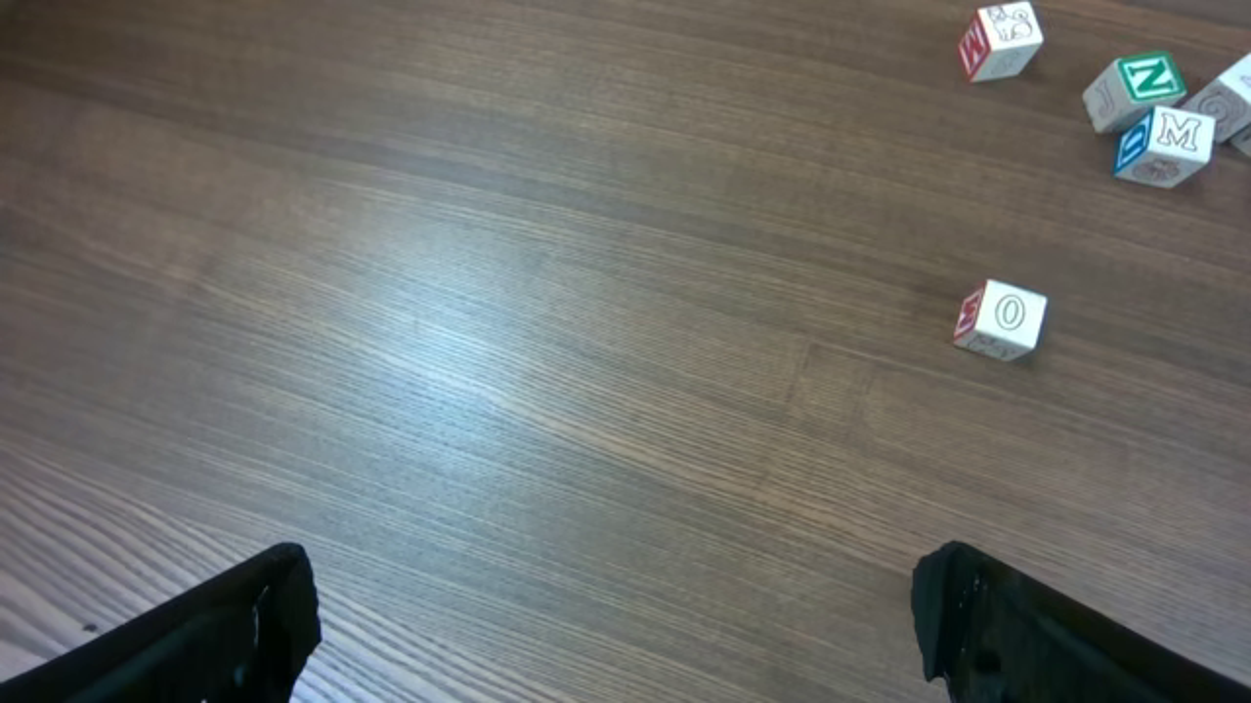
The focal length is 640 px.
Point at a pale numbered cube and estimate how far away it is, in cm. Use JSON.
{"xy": [1165, 143], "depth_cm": 35.3}
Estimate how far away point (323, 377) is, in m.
0.38
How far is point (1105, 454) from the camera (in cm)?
33.8
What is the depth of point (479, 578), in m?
0.34
